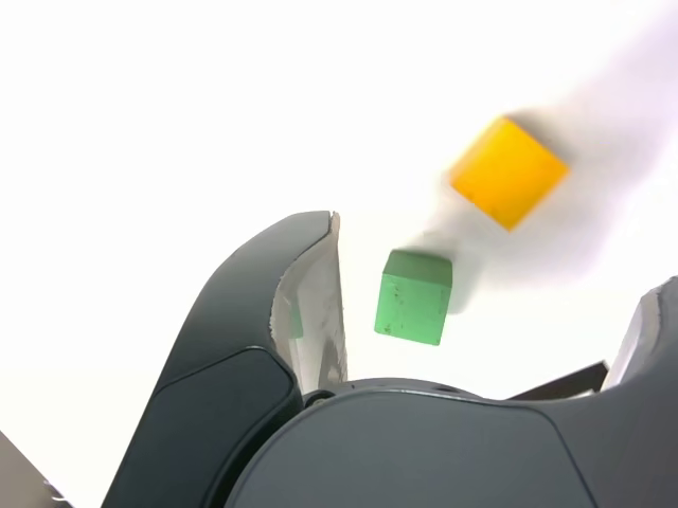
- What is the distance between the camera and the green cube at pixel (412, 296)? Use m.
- About 0.239 m.
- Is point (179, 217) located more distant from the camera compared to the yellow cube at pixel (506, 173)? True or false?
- True
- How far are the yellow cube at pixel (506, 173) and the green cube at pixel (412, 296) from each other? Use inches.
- Somewhere around 3.3 in.
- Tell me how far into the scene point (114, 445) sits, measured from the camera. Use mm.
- Roughly 416 mm from the viewpoint.
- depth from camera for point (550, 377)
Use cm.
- Depth: 27.2 cm.
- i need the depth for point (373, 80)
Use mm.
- About 237 mm.
